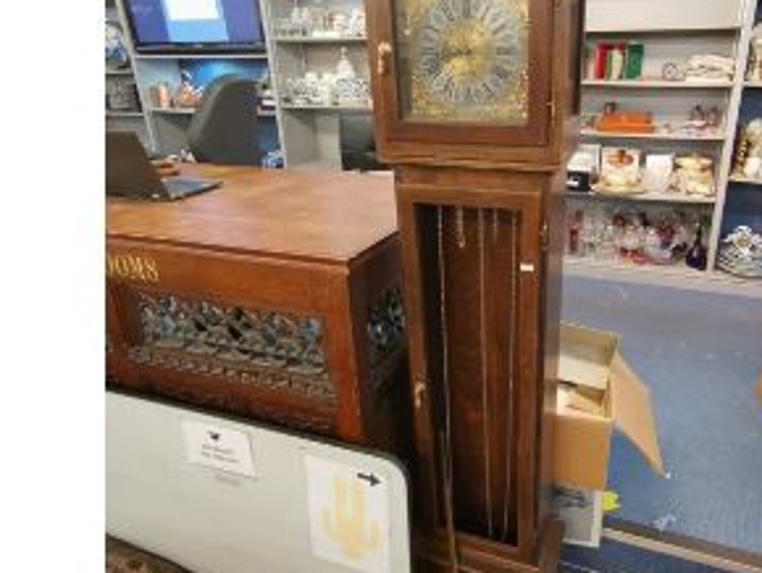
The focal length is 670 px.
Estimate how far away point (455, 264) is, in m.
1.252
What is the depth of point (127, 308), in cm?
136.5
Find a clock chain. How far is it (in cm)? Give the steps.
Pixel: (484, 361)
Endpoints: (479, 208), (490, 534)
Apparent size = √((490 - 479)² + (534 - 208)²) = 326 px
Real size ≈ 64.2 cm
Depth = focal length · real size / apparent size = 670 · 64.2 / 326 = 131.9 cm
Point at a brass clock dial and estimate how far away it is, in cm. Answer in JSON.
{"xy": [463, 27], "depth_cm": 105.0}
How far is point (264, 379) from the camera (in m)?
1.317
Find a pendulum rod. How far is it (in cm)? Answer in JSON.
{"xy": [445, 437], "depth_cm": 138.6}
